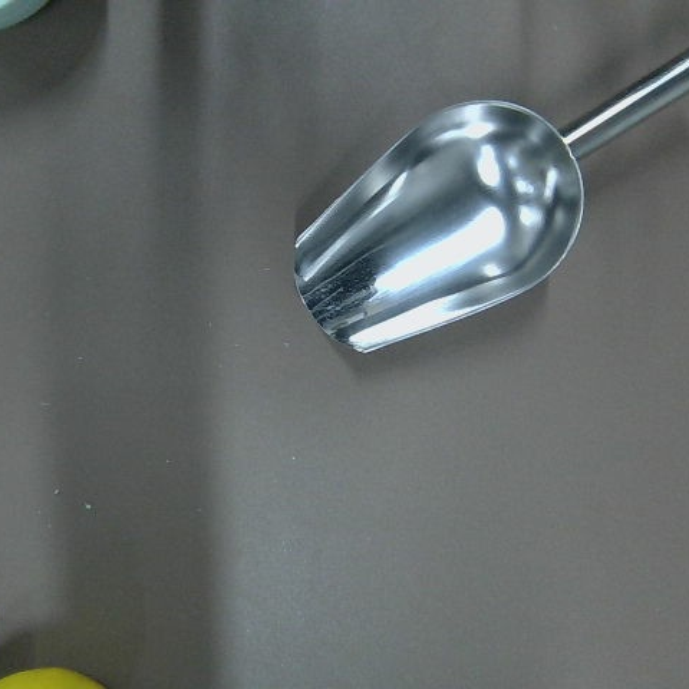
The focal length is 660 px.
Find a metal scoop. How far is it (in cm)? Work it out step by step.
Position in the image: (464, 216)
Opposite edges: (497, 102), (560, 259)
Size in the image = √((560 - 497)² + (259 - 102)²) = 169 px
Real size ≈ 8.3 cm
Distance = focal length × real size / size in the image = 660 × 8.3 / 169 = 32.4 cm
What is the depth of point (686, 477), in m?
0.36
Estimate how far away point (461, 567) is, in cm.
36.9
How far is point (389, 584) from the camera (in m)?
0.37
